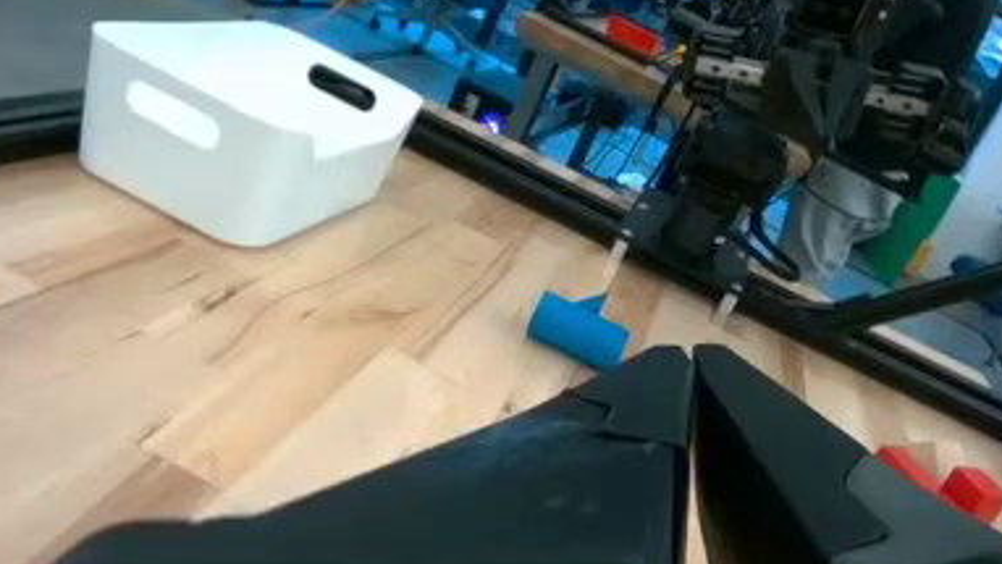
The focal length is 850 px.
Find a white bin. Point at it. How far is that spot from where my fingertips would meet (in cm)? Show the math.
Where the fingertips would meet: pixel (688, 386), depth ≈ 11.0 cm
White bin: pixel (242, 124), depth ≈ 45.3 cm
Forward = object depth − fingertip depth = 45.3 − 11.0 = 34.3 cm
Right of the fingertips ≈ -20.6 cm
Down from the fingertips ≈ -7.9 cm
Straight-line distance = √(forward² + right² + down²) = √(34.3² + (-20.6)² + (-7.9)²) = 40.8 cm
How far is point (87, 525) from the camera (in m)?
0.279
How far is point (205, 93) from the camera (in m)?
0.451
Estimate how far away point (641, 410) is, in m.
0.083
